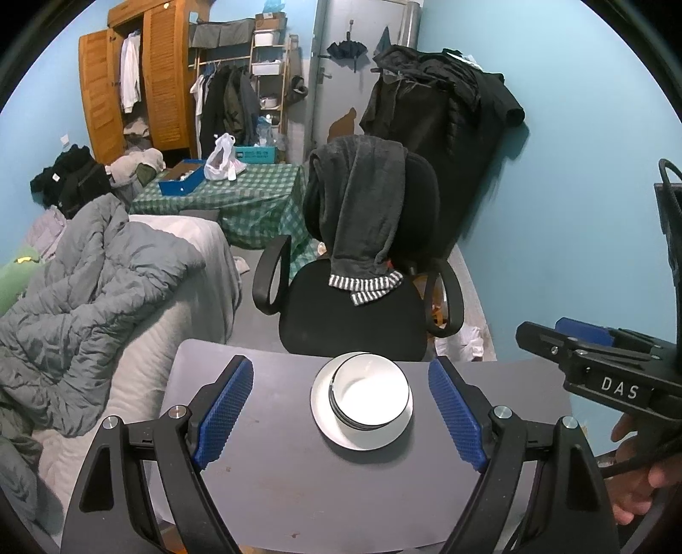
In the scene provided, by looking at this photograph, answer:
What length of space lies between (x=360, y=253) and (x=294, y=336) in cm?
36.9

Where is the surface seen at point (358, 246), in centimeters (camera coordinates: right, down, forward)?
(6.4, -14.2, 89.9)

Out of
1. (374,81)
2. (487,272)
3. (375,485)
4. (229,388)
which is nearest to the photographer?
(229,388)

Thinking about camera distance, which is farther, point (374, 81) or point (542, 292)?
point (374, 81)

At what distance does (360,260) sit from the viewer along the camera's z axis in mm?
927

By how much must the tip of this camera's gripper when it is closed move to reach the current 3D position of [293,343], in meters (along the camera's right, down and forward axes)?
(-0.138, 0.130, 0.626)

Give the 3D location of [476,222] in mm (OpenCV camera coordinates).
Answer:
(616, -295, 1043)

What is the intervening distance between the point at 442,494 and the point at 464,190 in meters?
1.073

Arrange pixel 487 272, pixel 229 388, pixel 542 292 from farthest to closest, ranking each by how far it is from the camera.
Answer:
pixel 487 272
pixel 542 292
pixel 229 388

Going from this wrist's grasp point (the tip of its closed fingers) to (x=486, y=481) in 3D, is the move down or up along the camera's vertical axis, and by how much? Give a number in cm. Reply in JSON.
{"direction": "down", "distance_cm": 1.9}

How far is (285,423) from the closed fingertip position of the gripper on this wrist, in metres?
0.352

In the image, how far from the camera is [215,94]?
4.570ft

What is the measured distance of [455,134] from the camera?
0.752m

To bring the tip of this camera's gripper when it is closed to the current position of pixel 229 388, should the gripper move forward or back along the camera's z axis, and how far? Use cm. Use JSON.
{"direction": "back", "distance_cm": 3.8}

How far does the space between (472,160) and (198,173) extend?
1.529m

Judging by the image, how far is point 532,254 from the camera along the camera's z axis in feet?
2.259

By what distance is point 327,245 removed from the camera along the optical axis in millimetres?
907

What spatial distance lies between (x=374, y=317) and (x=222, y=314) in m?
0.756

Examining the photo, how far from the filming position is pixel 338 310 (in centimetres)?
83.4

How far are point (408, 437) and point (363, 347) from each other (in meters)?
0.372

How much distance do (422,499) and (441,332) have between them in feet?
1.564

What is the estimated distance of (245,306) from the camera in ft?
4.438

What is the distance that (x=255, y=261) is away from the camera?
1.540 m

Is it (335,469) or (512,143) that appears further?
(512,143)

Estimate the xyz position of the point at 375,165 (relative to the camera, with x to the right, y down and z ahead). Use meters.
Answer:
(0.108, -0.373, 0.735)

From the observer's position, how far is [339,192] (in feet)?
2.577

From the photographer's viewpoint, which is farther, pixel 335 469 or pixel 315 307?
pixel 315 307
